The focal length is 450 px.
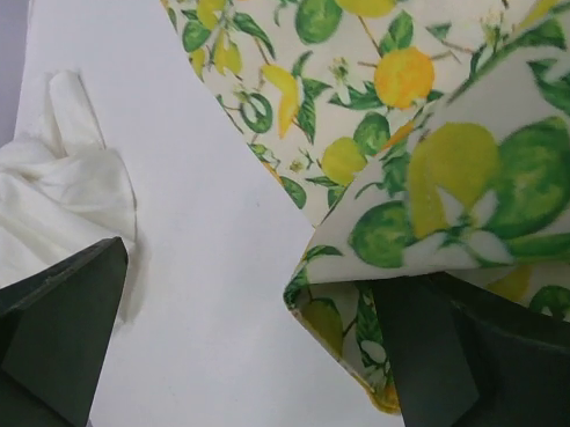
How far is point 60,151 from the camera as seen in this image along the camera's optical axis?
403mm

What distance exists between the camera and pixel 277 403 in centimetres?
25.3

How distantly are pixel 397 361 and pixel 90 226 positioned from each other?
0.28 meters

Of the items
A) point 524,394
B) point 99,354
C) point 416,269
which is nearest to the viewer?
point 524,394

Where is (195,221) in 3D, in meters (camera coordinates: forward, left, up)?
(0.288, 0.058, -0.005)

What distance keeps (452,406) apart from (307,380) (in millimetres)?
153

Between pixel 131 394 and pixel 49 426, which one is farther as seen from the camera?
pixel 131 394

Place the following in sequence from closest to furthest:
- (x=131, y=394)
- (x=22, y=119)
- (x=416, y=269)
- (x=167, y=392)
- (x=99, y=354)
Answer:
1. (x=416, y=269)
2. (x=99, y=354)
3. (x=167, y=392)
4. (x=131, y=394)
5. (x=22, y=119)

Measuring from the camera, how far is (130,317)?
38.2cm

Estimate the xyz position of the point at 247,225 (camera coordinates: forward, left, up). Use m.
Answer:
(0.251, 0.021, -0.006)

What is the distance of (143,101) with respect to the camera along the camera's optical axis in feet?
1.04

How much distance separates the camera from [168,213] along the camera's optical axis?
31.1cm

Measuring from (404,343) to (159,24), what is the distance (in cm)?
25.7

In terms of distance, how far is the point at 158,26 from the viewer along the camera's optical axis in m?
0.29

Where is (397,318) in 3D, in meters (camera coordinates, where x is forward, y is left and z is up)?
(0.122, -0.030, -0.028)

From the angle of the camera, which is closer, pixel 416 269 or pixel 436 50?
pixel 416 269

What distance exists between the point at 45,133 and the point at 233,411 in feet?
0.99

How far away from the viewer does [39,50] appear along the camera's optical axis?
46.7 centimetres

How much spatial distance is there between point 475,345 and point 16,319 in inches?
3.29

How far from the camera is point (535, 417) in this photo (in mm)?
64

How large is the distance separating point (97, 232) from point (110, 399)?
0.659ft

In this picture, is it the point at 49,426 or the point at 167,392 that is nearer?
the point at 49,426

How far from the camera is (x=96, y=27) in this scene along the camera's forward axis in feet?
1.17
